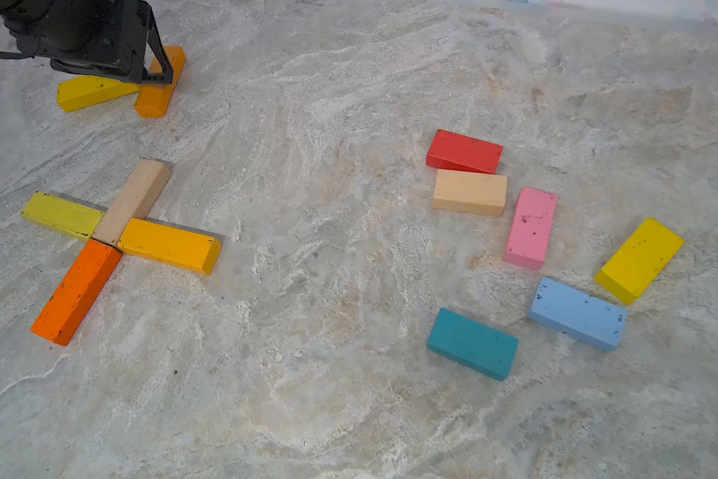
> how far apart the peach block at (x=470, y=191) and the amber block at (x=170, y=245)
roughly 26.4 centimetres
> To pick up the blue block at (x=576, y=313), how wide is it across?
roughly 3.2 centimetres
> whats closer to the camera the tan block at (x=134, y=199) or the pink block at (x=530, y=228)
the pink block
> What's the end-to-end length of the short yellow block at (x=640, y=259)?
roughly 6.6 centimetres
